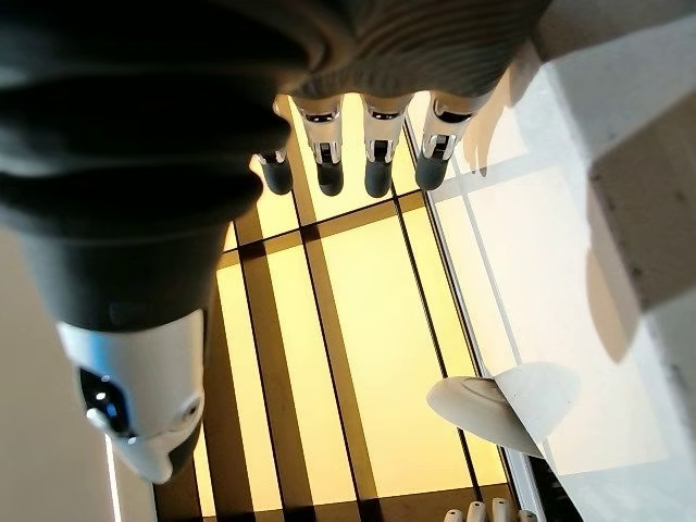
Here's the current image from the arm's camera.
> Distance from camera to the spot at <134, 382>: does it exceed 20 centimetres?
No.
> How far from the camera would you say the spot at <603, 443> is? Roughly is fine. Don't use digits.
Twelve centimetres.
> Could you check which is nearer to the camera, the spot at <446, 151> or the spot at <581, 281>?
The spot at <581, 281>.
> farther from camera: the spot at <524, 36> than the spot at <538, 275>?
No.
> Any idea how far the spot at <538, 275> is from the spot at <581, 281>? Roughly is fine. Don't use digits.
Three centimetres.
> I'd like to know the distance between the spot at <655, 179> and the spot at <524, 36>. Roughly is fine. Don't use digits.
Four centimetres.
